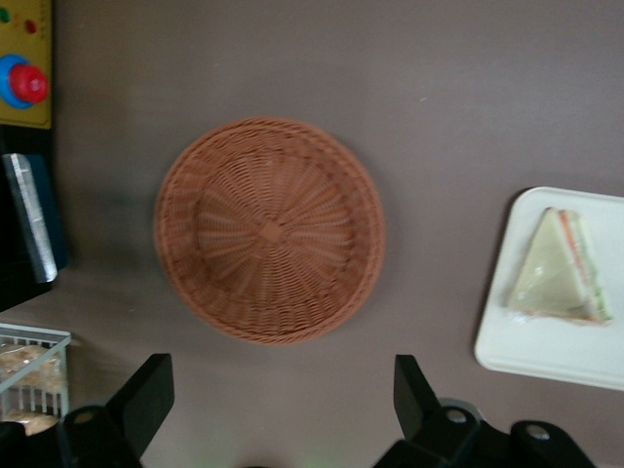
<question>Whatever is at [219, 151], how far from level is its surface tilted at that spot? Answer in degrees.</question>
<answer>54</answer>
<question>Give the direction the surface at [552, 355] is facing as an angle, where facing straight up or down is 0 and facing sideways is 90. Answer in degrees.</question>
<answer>0</answer>
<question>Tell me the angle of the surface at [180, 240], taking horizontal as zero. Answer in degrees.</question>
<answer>61</answer>
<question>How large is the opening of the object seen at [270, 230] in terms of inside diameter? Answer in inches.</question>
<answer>11</answer>
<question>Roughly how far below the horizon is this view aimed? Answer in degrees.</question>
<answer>76</answer>
